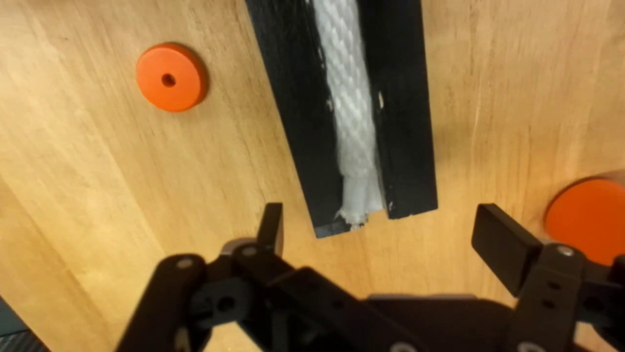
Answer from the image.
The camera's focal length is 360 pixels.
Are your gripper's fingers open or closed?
They are open, with a wide gap between them.
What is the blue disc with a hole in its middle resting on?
The disc is orange, and it's on a wooden surface.
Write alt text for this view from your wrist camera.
A robot gripper over a wooden surface with a white braided rope lying in a black channel and round orange pieces on either side.
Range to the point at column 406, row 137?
0.177 metres
